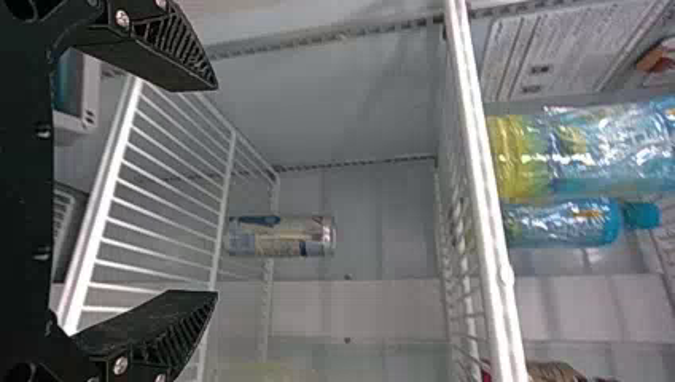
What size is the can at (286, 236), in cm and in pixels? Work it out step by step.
True size ~ 12.9 cm
Endpoints: (228, 236), (335, 236)
Apparent size = 335 - 228 = 107 px
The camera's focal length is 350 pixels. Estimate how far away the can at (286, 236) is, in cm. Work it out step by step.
Distance = focal length * true size / apparent size = 350 * 12.9 / 107 = 42.2 cm
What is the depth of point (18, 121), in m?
0.07
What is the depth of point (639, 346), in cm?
44.1
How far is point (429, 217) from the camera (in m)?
0.57
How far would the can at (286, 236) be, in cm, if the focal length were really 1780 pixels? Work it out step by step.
Distance = focal length * true size / apparent size = 1780 * 12.9 / 107 = 214.6 cm
